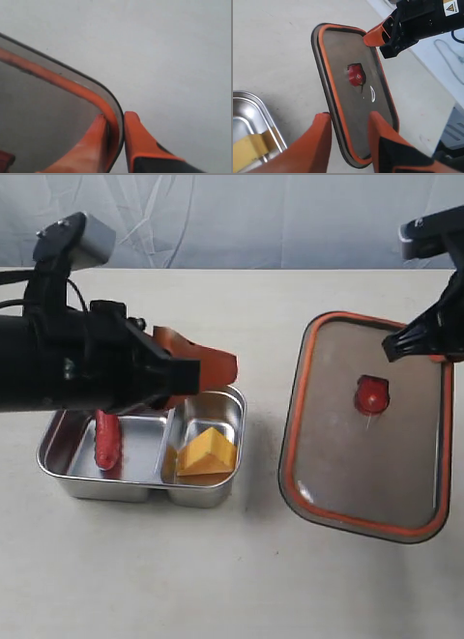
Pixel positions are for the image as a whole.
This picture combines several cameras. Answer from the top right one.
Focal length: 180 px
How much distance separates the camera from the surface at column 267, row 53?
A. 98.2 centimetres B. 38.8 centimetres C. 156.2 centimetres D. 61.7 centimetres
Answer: B. 38.8 centimetres
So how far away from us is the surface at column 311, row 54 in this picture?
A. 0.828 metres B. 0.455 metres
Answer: B. 0.455 metres
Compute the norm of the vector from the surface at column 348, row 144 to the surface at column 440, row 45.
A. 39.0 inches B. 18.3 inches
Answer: A. 39.0 inches
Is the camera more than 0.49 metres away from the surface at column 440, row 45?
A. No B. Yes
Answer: B. Yes
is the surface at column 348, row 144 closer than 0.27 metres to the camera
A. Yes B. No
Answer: A. Yes
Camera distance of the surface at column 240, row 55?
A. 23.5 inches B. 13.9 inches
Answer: B. 13.9 inches
